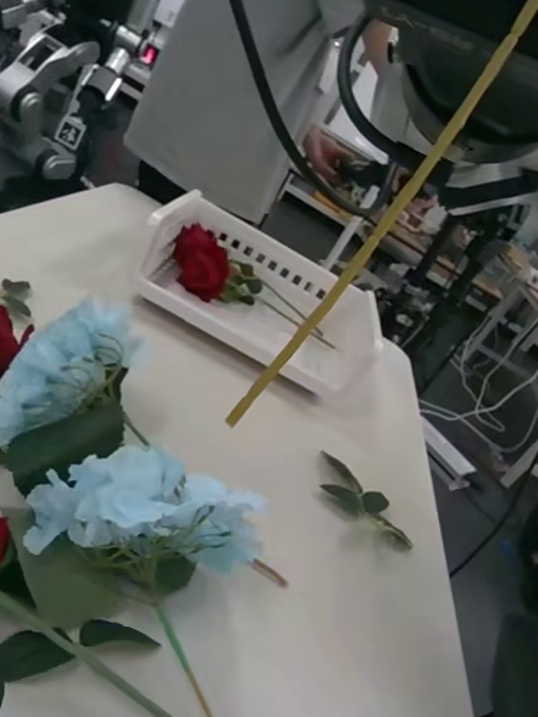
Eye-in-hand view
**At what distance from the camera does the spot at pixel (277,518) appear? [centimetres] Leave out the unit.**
56.8

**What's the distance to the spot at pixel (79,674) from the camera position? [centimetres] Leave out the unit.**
34.8

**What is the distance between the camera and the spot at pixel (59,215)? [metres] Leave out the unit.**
0.882

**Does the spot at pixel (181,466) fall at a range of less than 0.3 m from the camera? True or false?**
false

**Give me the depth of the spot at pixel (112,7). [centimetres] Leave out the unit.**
207.5

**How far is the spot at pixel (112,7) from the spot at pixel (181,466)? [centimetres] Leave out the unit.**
225.4

